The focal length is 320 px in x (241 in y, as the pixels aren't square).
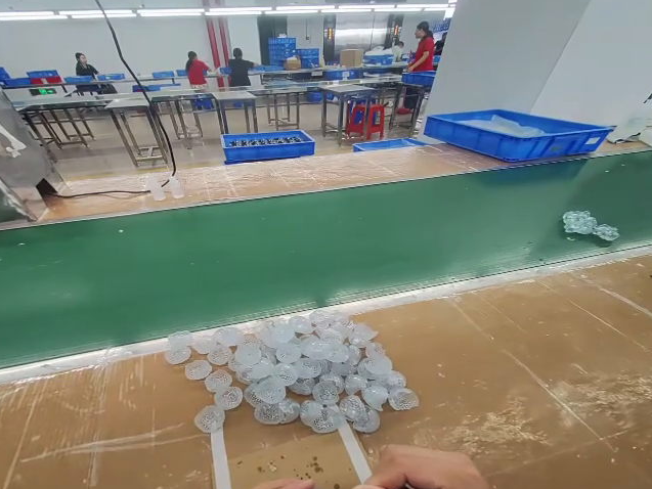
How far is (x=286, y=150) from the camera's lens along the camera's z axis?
7.005ft

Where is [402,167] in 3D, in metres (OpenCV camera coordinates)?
(0.279, -0.378, 1.278)

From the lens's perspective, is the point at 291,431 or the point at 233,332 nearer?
the point at 291,431

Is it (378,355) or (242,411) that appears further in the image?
(378,355)

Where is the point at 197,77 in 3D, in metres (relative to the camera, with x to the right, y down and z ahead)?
(-2.287, -3.877, 5.757)

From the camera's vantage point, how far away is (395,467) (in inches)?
8.36

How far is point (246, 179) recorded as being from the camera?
114.4 centimetres

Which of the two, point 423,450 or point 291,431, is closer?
point 423,450

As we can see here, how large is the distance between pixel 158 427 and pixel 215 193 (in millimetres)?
870

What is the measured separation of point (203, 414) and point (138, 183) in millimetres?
1091

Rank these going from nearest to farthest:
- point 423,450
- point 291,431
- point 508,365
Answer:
point 423,450
point 291,431
point 508,365

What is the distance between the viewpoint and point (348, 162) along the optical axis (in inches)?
52.35

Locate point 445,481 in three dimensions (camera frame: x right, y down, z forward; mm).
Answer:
(78, 205, 203)

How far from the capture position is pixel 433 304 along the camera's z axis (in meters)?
0.594

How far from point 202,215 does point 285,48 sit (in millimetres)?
7349

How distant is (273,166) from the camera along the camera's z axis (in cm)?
127.3

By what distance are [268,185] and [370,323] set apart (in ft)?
2.519

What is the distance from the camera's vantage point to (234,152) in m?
2.069

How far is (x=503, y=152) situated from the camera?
1.394m

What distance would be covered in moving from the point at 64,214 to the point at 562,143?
1.804 m

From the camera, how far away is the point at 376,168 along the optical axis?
1252 mm

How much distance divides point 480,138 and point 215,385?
1.553 metres

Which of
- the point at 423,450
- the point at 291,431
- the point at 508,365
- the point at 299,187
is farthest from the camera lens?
the point at 299,187
